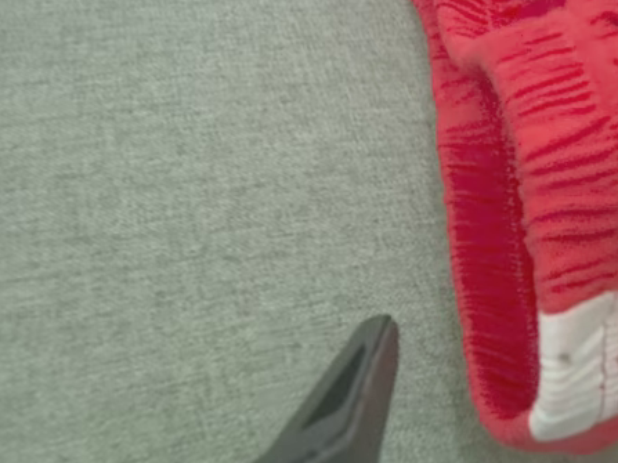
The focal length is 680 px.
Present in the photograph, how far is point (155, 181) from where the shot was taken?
163 mm

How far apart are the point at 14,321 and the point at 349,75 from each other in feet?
0.311

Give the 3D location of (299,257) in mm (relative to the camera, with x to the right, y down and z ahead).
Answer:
(-2, 6, 148)

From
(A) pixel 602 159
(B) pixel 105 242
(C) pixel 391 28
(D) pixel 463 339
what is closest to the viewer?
(A) pixel 602 159

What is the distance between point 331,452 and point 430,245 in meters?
0.075

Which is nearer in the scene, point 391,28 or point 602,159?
point 602,159

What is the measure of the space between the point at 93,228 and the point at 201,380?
0.140 feet

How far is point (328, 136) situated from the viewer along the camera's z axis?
16.9 centimetres

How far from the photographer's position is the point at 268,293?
0.468 ft

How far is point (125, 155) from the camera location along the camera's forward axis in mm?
168

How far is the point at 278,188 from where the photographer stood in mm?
159

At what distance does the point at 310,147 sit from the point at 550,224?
0.277 ft

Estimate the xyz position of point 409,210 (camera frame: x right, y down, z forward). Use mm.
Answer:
(23, -5, 153)

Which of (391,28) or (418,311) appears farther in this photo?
(391,28)

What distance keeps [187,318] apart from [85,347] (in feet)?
0.060

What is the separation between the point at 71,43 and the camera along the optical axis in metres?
0.195

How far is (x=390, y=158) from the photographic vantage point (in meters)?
0.164

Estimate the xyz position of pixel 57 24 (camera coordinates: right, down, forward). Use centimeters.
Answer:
(-6.0, -5.1, 20.0)

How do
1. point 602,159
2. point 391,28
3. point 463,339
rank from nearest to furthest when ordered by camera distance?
point 602,159 → point 463,339 → point 391,28

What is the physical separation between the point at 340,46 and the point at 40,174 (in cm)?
7.8

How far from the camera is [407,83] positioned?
0.593 feet

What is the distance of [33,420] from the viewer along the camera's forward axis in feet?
0.431

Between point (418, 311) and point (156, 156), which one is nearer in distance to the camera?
point (418, 311)
